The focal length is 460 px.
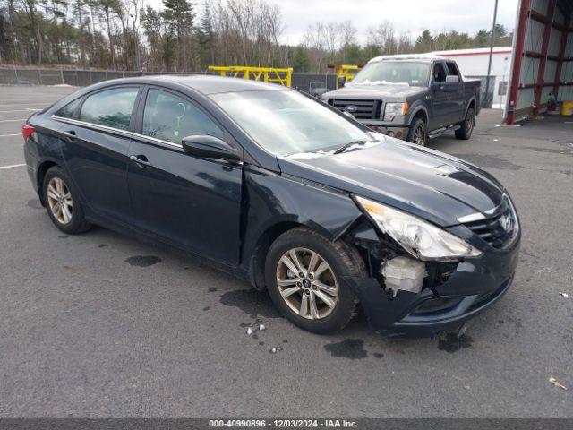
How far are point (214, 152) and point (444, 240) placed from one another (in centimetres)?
160

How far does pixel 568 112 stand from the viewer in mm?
19656

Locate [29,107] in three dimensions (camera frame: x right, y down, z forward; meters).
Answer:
(-11.35, -4.76, 20.47)

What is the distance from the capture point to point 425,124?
9.16 m

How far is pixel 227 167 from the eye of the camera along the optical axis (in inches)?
128

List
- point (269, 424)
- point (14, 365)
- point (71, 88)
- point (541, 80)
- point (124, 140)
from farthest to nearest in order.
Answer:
point (71, 88), point (541, 80), point (124, 140), point (14, 365), point (269, 424)

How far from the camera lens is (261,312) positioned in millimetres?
3334

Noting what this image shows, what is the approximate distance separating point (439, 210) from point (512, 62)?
48.5 feet

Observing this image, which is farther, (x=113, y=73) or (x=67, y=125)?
(x=113, y=73)

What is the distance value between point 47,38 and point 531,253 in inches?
3241

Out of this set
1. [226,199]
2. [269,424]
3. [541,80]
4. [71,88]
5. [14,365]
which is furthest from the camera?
[71,88]

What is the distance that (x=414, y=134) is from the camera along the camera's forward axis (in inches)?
350

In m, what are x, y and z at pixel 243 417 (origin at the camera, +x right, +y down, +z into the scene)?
(-0.21, 1.02, 2.33)

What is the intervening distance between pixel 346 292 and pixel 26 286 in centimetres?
260

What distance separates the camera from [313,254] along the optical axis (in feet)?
9.52

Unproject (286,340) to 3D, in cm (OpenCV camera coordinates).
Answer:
(0, 81, 299)

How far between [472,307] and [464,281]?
20 cm

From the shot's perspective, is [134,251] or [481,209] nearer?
[481,209]

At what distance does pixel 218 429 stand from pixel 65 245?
3018 millimetres

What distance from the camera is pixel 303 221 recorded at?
113 inches

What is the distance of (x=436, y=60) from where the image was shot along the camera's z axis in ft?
32.5

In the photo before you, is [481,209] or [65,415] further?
[481,209]

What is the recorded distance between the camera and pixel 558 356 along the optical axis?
282 centimetres
